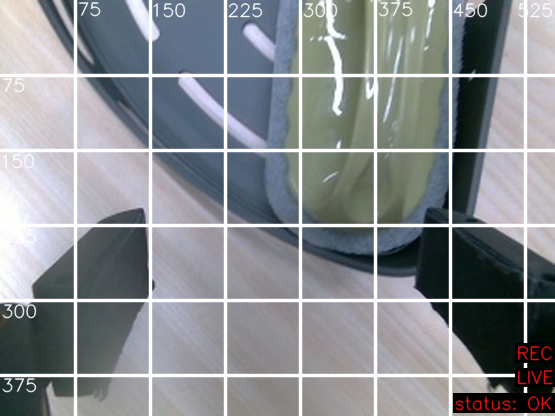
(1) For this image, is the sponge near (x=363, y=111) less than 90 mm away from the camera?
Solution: Nope
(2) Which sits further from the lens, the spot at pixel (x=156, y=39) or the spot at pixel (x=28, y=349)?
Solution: The spot at pixel (x=156, y=39)
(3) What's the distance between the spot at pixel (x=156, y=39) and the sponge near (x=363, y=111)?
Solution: 113 mm
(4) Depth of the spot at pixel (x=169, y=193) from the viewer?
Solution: 189 mm
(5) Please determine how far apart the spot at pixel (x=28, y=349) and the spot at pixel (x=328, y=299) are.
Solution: 157 mm
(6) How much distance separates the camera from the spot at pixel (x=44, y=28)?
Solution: 182 mm
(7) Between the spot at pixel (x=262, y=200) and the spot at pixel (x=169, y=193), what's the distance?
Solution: 48 mm
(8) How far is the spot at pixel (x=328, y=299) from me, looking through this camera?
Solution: 195 mm
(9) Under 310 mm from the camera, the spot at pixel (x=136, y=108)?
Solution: Yep
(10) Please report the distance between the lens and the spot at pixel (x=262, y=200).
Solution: 188 mm
